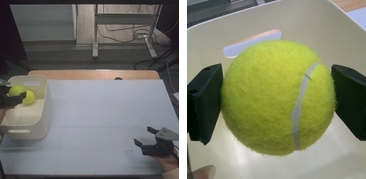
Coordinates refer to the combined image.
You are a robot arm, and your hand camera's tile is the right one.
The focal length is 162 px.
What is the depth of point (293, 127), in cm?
8.5
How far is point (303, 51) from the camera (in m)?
0.092
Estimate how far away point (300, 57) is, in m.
0.088
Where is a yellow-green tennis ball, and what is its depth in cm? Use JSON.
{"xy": [277, 99], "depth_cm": 8.2}
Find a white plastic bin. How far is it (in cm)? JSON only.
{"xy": [349, 33], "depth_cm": 16.5}
